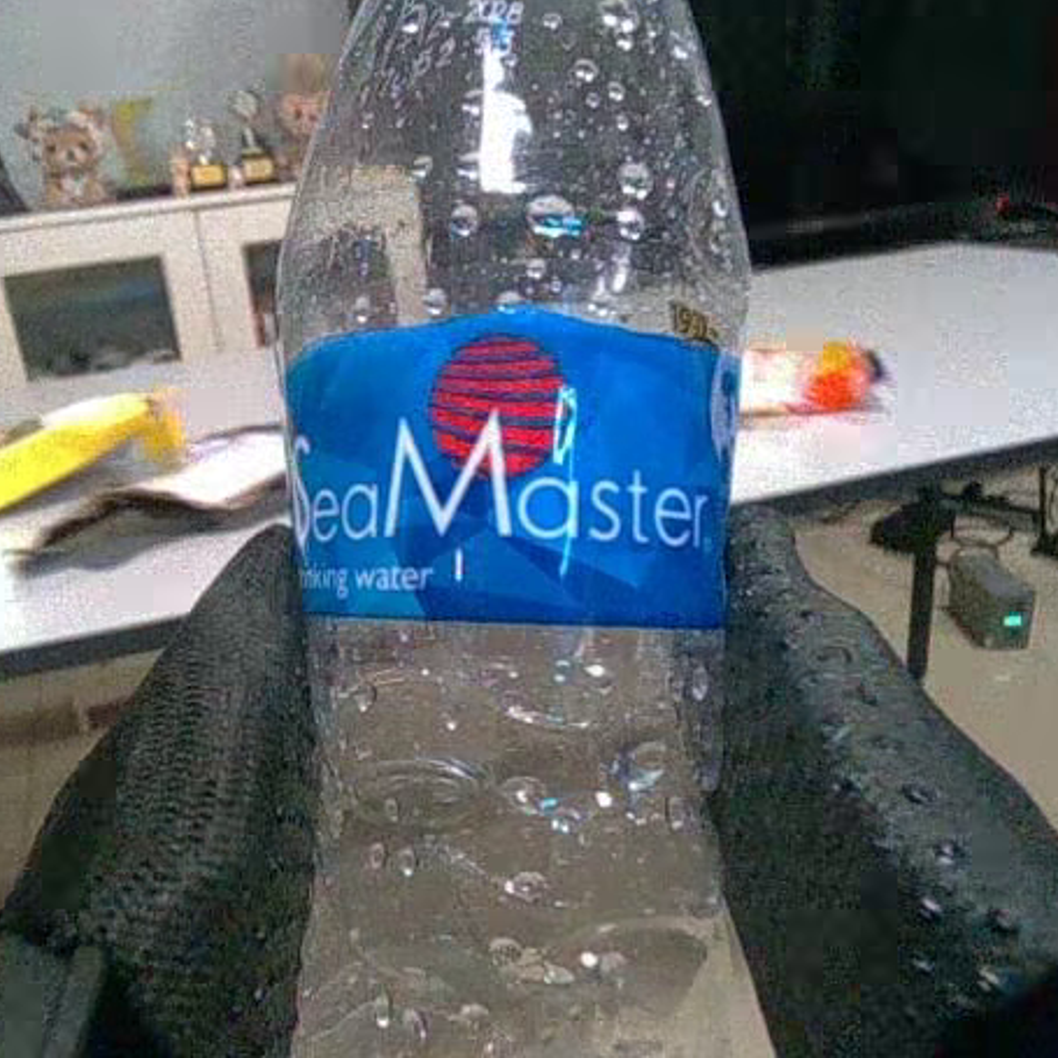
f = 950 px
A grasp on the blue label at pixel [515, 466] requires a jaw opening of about 0.026 m.
